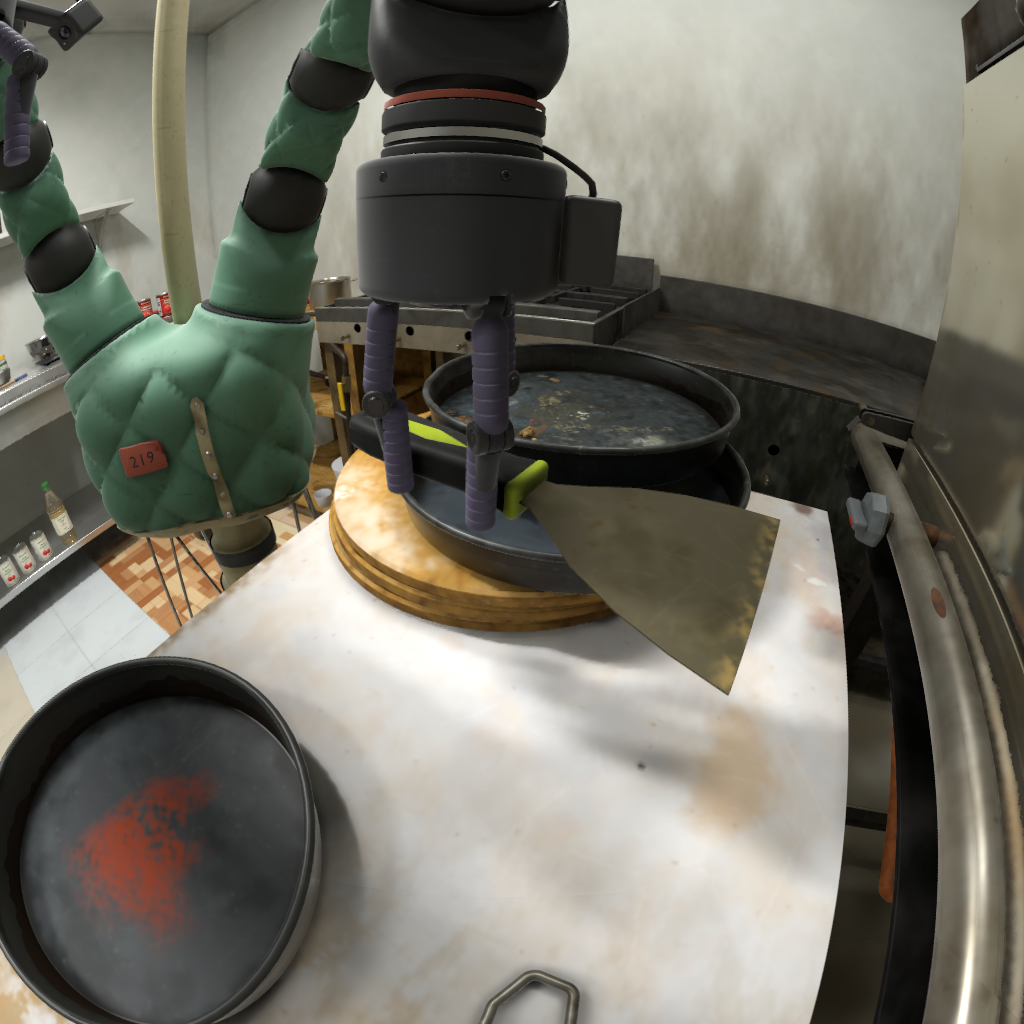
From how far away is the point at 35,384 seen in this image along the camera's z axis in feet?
3.716

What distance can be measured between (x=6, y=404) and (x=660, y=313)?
2288 millimetres

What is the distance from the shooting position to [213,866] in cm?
19.2

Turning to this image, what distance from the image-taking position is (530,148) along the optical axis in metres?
0.142

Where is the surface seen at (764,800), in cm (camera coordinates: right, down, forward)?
(15.5, 17.7, 23.8)

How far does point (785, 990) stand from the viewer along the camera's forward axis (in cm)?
13.6

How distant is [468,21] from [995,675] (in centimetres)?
38.2

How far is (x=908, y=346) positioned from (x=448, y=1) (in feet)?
5.346

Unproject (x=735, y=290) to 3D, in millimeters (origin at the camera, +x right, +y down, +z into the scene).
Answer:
(689, -683, 1300)

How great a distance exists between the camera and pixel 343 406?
1.311 m

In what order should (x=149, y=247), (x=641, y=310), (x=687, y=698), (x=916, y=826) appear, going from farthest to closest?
1. (x=149, y=247)
2. (x=641, y=310)
3. (x=687, y=698)
4. (x=916, y=826)

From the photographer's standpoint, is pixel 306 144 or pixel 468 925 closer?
pixel 468 925

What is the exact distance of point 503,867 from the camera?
0.710ft

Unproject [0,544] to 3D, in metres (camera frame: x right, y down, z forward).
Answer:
(-2.418, 0.154, 1.408)

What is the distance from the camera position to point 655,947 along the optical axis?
172 mm

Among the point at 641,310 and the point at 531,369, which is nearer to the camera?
the point at 531,369

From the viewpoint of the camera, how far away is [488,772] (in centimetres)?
26.8

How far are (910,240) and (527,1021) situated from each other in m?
1.784

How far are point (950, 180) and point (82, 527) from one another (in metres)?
3.399

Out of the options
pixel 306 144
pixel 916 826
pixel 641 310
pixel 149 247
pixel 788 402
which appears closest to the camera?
pixel 916 826

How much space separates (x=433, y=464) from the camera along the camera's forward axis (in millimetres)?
240

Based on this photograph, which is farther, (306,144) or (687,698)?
(306,144)

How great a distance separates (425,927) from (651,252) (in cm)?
166.3
